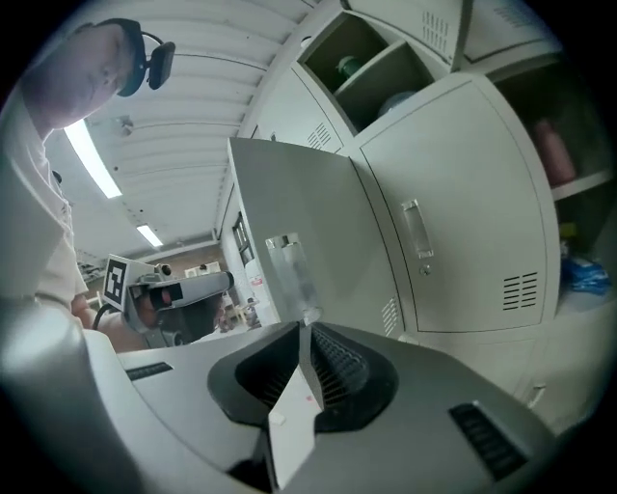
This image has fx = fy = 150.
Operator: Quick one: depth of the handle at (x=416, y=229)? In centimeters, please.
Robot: 22.2 centimeters
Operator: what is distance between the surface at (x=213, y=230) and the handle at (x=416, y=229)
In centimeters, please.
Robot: 469.7 centimeters
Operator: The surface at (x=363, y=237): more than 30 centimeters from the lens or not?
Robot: No
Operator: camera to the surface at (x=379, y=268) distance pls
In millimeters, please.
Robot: 253 millimeters
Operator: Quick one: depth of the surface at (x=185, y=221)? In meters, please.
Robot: 2.801 meters
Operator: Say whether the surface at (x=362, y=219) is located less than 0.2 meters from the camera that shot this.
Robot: No
